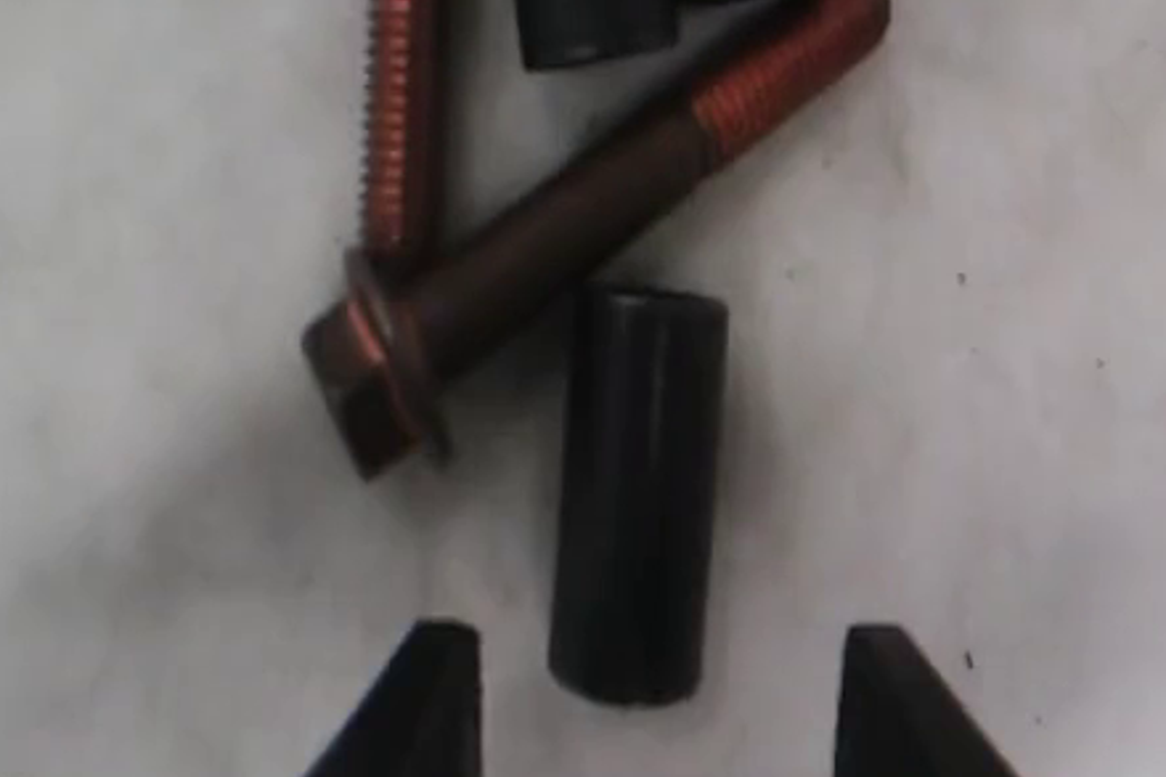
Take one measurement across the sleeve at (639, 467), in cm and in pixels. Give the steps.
Real size ≈ 4.1 cm
Edge pixels: (622, 706), (652, 288)
Size in the image = sqrt((652 - 622)^2 + (706 - 288)^2) = 419 px
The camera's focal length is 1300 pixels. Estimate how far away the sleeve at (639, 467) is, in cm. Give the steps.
Depth = focal length * real size / size in the image = 1300 * 4.1 / 419 = 12.7 cm
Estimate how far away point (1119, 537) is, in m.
0.154
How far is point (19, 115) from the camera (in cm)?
12.0
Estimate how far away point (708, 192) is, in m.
0.135
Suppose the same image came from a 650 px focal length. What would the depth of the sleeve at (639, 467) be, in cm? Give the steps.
Depth = focal length * real size / size in the image = 650 * 4.1 / 419 = 6.4 cm
